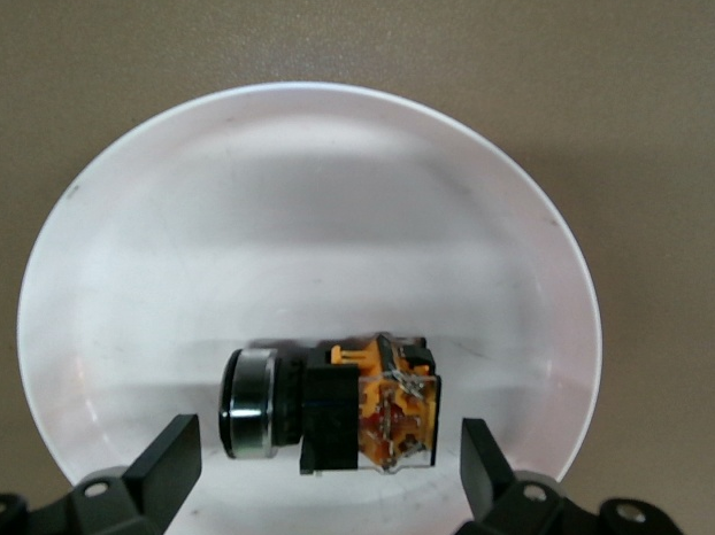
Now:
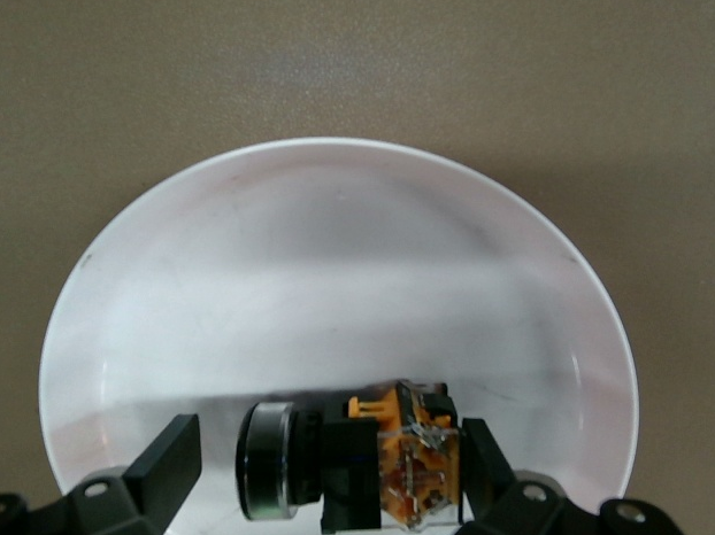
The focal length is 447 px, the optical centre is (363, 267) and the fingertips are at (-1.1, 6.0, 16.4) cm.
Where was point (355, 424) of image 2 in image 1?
[337, 370]
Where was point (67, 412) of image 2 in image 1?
[45, 348]
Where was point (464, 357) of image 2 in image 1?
[443, 313]
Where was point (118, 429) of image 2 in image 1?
[96, 368]
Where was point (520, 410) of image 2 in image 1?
[490, 367]
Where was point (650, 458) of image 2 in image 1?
[605, 419]
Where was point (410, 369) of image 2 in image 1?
[392, 321]
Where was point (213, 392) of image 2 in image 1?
[196, 336]
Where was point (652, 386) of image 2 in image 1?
[614, 350]
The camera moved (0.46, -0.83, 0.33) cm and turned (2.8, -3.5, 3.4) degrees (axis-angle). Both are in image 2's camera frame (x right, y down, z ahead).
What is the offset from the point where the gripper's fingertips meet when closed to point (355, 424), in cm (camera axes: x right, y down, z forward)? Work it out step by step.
Same point in image 1: (337, 370)
Lens distortion: small
With the camera's turn undone = (337, 370) rotated by (-2.8, 3.5, -3.4) degrees = (371, 394)
Disparity in y = 394 − 424 = -30 px
Pixels from centre = 394 − 267 = 127 px
Depth = (focal length × move down − pixels from centre × move ahead) ÷ disparity = (447 × (-0.83) − 127 × 0.33) ÷ (-30) = (-371.01 − 41.91) ÷ (-30) = -412.92 ÷ (-30) = 13.8 cm
Right of the camera = (x − centre x) × depth ÷ focal length = (355 − 363) × 13.8 ÷ 447 = -0.2 cm
Down from the camera = (y − centre y) × depth ÷ focal length = (424 − 267) × 13.8 ÷ 447 = 4.8 cm
From the fingertips = (right, down, depth) − fingertips = (-0.2, 4.8, 13.8) − (-1.1, 6.0, 16.4) = (0.9, -1.2, -2.6) cm
Between the fingers? maybe
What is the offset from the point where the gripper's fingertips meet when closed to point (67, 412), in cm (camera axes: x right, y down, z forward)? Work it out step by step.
Same point in image 1: (45, 348)
Lens distortion: small
With the camera's turn undone = (45, 348) rotated by (-2.8, 3.5, -3.4) degrees = (87, 385)
Disparity in y = 385 − 412 = -27 px
Pixels from centre = 385 − 267 = 118 px
Depth = (focal length × move down − pixels from centre × move ahead) ÷ disparity = (447 × (-0.83) − 118 × 0.33) ÷ (-27) = (-371.01 − 38.94) ÷ (-27) = -409.95 ÷ (-27) = 15.2 cm
Right of the camera ≈ -10.2 cm
Down from the camera ≈ 5.0 cm
From the fingertips = (right, down, depth) − fingertips = (-10.2, 5.0, 15.2) − (-1.1, 6.0, 16.4) = (-9.1, -1.0, -1.2) cm
Between the fingers? no
